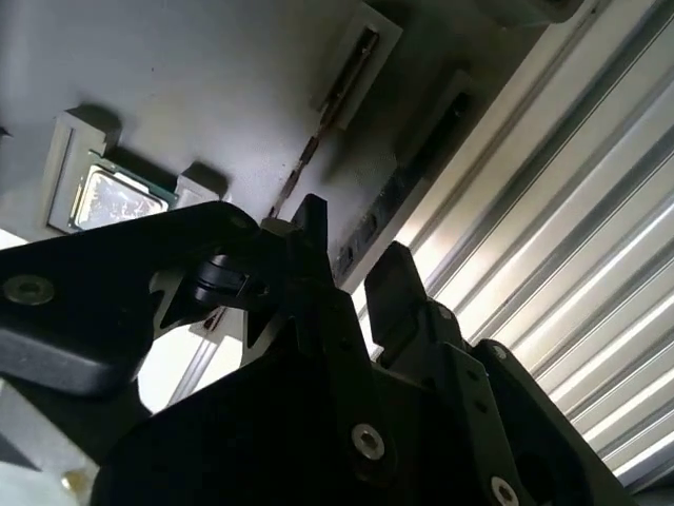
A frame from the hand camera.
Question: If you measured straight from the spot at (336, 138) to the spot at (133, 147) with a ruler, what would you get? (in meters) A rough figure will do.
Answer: That's roughly 0.08 m.

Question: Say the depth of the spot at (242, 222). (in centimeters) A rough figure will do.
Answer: I'd say 11 cm.

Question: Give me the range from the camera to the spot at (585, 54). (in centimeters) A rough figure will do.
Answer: Approximately 15 cm.

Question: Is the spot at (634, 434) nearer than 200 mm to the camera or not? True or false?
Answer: false

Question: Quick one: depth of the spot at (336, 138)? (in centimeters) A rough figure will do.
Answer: 16 cm.

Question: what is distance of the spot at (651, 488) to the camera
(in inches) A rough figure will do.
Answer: The camera is 10 in from the spot at (651, 488).

